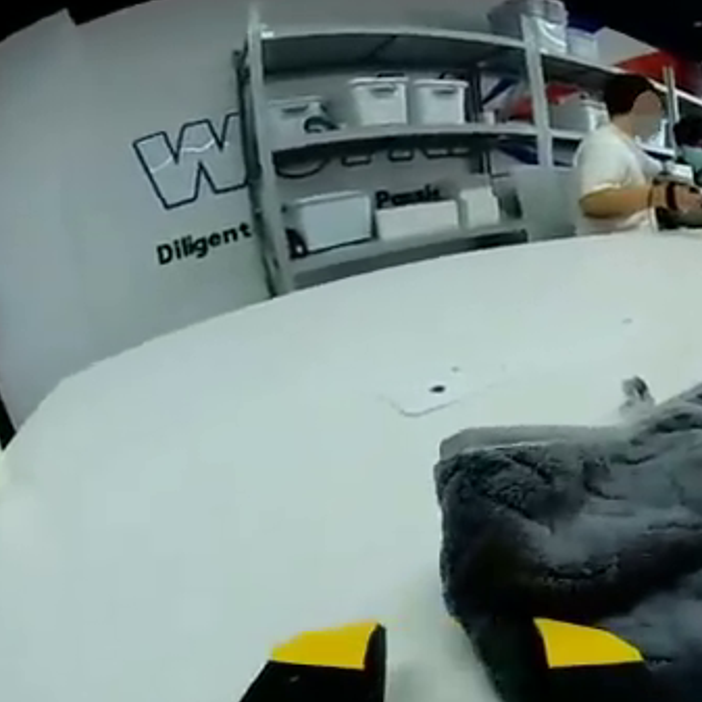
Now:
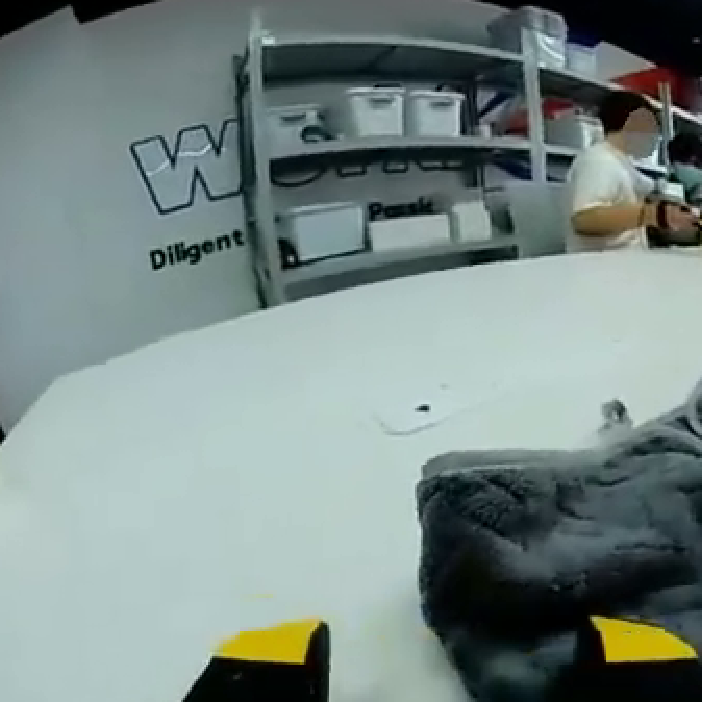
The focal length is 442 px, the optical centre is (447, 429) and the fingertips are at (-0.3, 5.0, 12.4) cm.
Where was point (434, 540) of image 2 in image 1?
[454, 524]
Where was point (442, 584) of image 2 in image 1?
[464, 570]
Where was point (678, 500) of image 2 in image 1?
out of view
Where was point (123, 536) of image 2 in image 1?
[134, 529]
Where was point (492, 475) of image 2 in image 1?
[516, 453]
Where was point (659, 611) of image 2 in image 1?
[695, 594]
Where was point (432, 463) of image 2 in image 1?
[451, 441]
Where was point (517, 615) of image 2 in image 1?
[546, 603]
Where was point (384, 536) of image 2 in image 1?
[400, 524]
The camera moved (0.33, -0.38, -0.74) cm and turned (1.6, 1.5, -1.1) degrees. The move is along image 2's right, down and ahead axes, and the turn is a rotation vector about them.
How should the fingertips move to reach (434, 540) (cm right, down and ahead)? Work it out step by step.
Match in image 1: (454, 524)
Lens distortion: small
With the camera's turn undone = (454, 524) rotated by (-1.6, -1.5, 1.1) degrees = (440, 537)
Disparity in x = 440 - 434 = 6 px, too small to triangulate
Estimated depth ≈ 13.7 cm
Right of the camera = (x - centre x) · depth / focal length = (434 - 447) · 13.7 / 442 = -0.4 cm
Down from the camera = (y - centre y) · depth / focal length = (540 - 429) · 13.7 / 442 = 3.4 cm
From the fingertips = (right, down, depth) - fingertips = (-0.4, 3.4, 13.7) - (-0.3, 5.0, 12.4) = (-0.1, -1.6, 1.3) cm
Between the fingers? maybe
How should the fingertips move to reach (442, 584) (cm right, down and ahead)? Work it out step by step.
Match in image 1: (464, 570)
Lens distortion: small
With the camera's turn undone = (464, 570) rotated by (-1.6, -1.5, 1.1) degrees = (450, 584)
Disparity in x = 450 - 442 = 8 px, too small to triangulate
Estimated depth ≈ 13.7 cm
Right of the camera ≈ -0.2 cm
Down from the camera ≈ 5.0 cm
From the fingertips = (right, down, depth) - fingertips = (-0.2, 5.0, 13.7) - (-0.3, 5.0, 12.4) = (0.1, 0.0, 1.3) cm
Between the fingers? maybe
